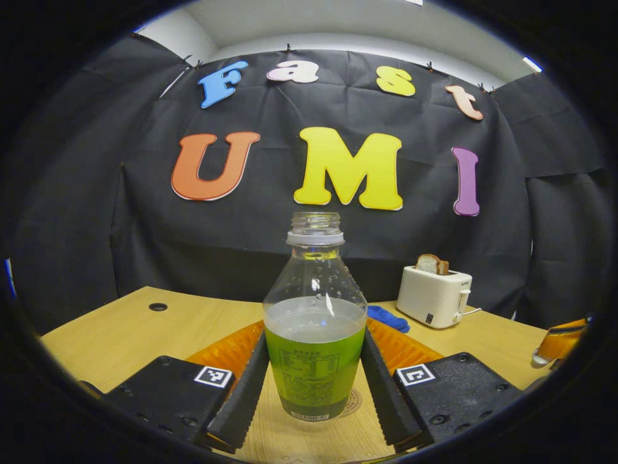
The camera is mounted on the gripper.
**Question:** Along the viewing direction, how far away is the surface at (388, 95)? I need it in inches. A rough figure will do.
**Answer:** 23 in.

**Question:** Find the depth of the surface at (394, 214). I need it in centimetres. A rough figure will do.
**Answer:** 55 cm.

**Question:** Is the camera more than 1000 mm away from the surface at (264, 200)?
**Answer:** Nope.

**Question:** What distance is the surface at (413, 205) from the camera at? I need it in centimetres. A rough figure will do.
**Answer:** 57 cm.

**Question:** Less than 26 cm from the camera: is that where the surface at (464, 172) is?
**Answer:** Nope.

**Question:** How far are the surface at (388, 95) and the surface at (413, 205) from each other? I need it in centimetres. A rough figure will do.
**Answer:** 50 cm.

